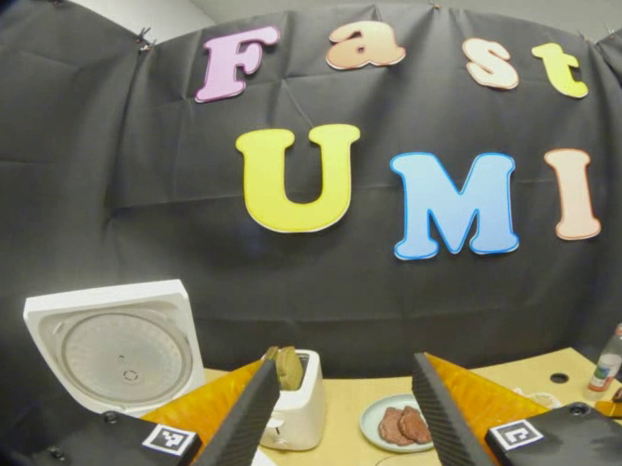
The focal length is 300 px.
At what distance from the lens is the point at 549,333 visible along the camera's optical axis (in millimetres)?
674

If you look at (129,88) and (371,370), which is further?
(129,88)

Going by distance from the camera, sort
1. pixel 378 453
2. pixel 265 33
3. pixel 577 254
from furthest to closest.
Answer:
pixel 265 33, pixel 577 254, pixel 378 453

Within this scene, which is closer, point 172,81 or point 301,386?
point 301,386

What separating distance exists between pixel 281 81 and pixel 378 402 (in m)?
1.059

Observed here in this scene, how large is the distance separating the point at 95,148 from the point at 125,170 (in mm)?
159

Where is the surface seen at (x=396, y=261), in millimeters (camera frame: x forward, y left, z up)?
(769, -229, -88)

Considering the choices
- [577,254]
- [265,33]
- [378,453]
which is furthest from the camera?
[265,33]

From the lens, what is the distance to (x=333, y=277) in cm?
80.2

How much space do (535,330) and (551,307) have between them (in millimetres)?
98

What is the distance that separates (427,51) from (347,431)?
1.201m

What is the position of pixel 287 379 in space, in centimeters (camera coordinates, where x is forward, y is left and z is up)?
(51.4, 5.2, -32.4)

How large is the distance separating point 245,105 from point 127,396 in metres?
0.911

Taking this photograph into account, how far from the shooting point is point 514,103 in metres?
0.666

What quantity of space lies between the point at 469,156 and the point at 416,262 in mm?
376

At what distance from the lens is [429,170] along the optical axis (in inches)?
28.94

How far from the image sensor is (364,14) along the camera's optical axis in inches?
29.84

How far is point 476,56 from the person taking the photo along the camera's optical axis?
2.213 ft

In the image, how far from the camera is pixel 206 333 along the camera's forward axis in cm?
86.1

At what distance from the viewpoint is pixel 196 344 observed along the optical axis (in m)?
0.410

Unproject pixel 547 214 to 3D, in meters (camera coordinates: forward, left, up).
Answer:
(0.666, -0.689, 0.065)

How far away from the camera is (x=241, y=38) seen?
85.4 cm
